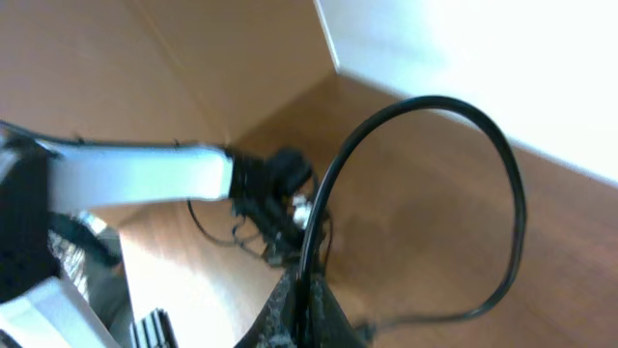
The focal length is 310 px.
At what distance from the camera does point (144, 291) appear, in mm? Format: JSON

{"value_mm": 670}

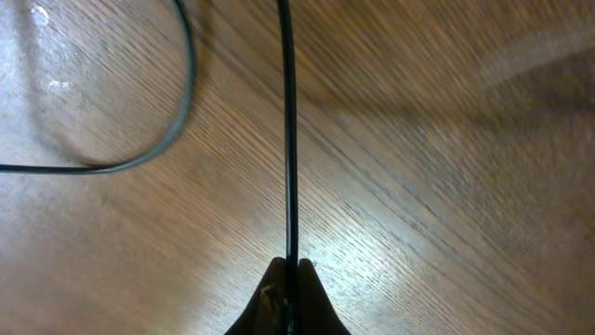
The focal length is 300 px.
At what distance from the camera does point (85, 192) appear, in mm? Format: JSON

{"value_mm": 149}

